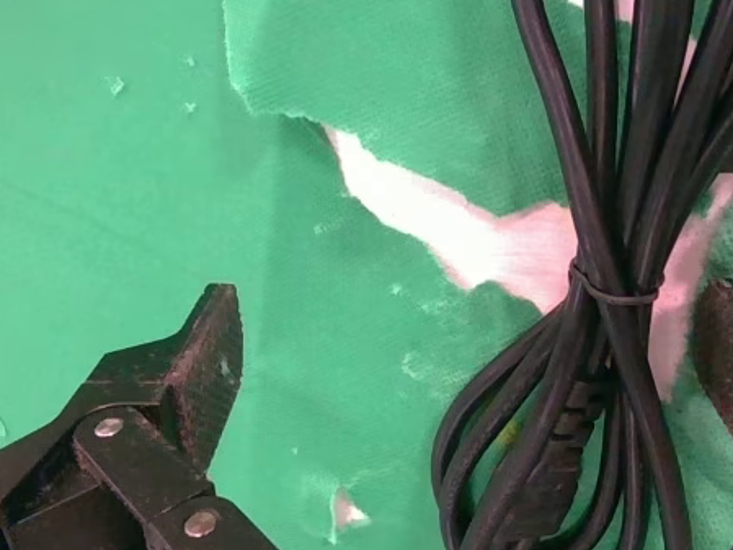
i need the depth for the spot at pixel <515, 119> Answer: 17.0 cm
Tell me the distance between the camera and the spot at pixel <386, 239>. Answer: 20.2 cm
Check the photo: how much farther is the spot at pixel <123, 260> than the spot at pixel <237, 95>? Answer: 5.4 cm
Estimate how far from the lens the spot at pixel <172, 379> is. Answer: 12.5 cm
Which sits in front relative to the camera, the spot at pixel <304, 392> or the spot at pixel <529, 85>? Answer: the spot at pixel <529, 85>
